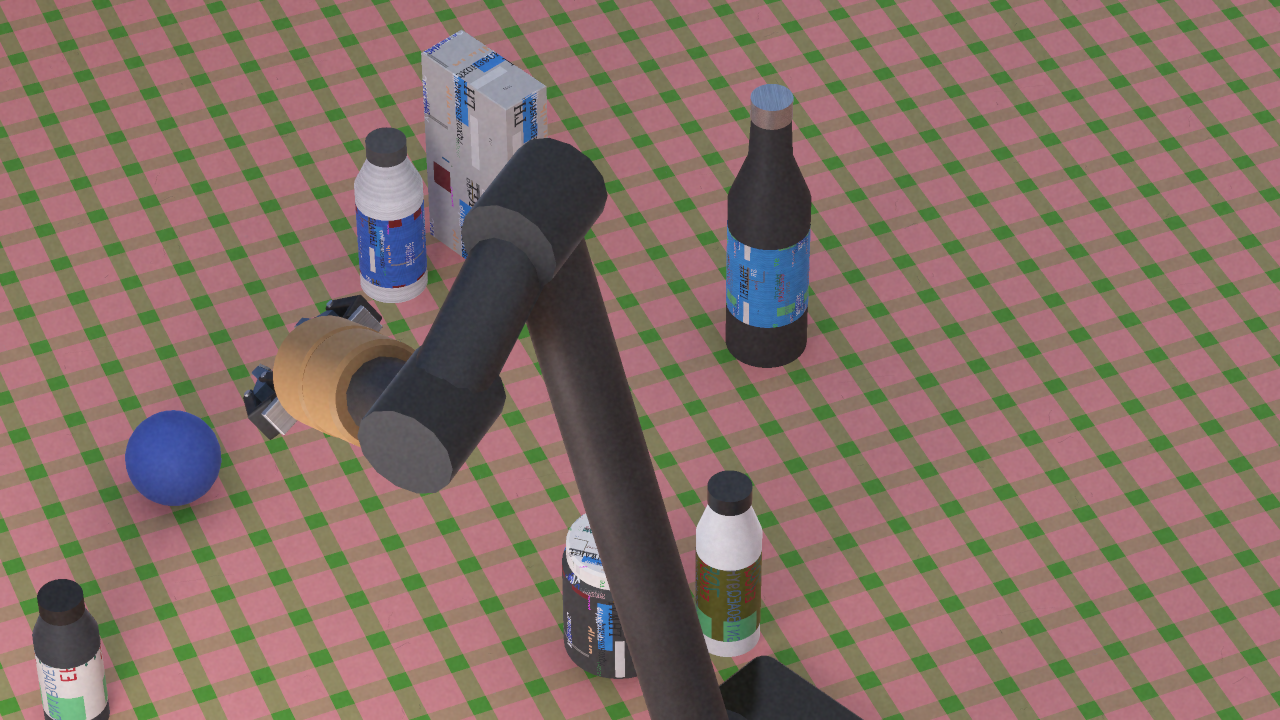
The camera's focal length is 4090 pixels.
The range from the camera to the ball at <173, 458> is 2.85 m.
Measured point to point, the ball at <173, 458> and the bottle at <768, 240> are 0.45 m apart.
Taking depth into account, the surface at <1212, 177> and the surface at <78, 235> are 0.87 m apart.
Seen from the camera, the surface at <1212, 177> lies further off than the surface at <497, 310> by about 0.87 m.
